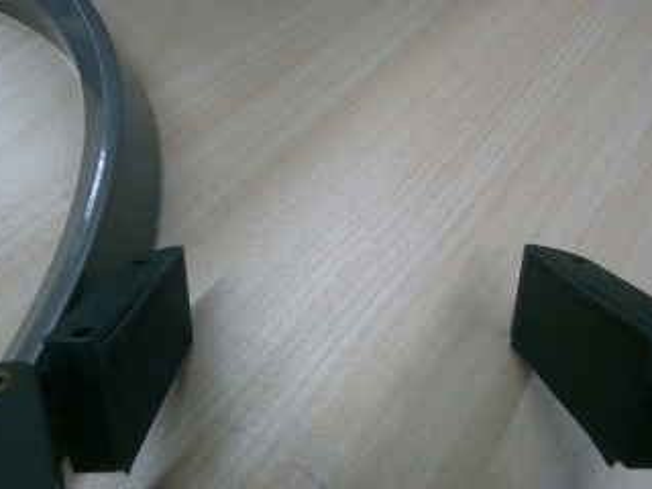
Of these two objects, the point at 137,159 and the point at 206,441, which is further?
the point at 137,159

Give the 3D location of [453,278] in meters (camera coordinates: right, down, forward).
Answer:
(0.032, 0.009, 0.113)

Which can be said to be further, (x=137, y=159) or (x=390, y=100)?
(x=390, y=100)

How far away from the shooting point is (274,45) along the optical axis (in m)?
0.15

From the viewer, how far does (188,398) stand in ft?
0.32

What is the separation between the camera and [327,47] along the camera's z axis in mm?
154

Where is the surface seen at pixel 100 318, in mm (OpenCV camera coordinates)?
(-33, 11, 63)

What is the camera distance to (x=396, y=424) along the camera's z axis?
95 millimetres

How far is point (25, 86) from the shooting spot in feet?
0.47

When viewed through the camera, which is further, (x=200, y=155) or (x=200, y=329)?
(x=200, y=155)

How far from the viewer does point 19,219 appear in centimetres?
11.8

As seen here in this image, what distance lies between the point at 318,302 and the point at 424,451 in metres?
0.04

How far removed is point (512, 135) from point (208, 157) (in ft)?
0.30

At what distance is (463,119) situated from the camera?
13.9 cm

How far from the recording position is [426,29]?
160mm

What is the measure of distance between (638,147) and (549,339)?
90 mm
